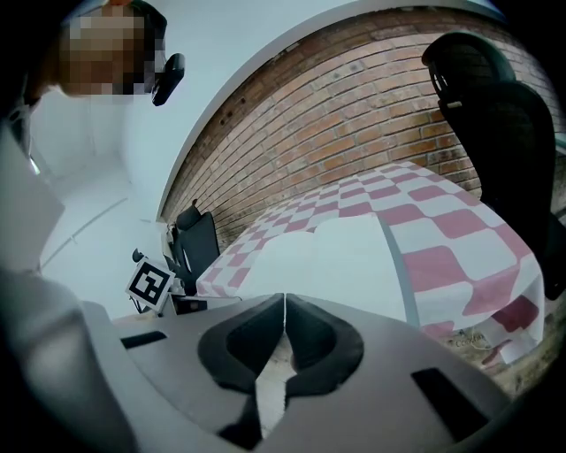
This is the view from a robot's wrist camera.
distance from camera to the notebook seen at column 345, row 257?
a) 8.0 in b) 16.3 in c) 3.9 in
a)
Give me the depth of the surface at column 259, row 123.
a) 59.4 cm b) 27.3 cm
a)
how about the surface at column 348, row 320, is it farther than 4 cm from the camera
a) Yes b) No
a)
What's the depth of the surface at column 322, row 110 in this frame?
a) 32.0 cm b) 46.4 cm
b)
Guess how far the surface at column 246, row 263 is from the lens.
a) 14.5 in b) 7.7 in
a)
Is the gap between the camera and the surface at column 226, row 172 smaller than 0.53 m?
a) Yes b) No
b)
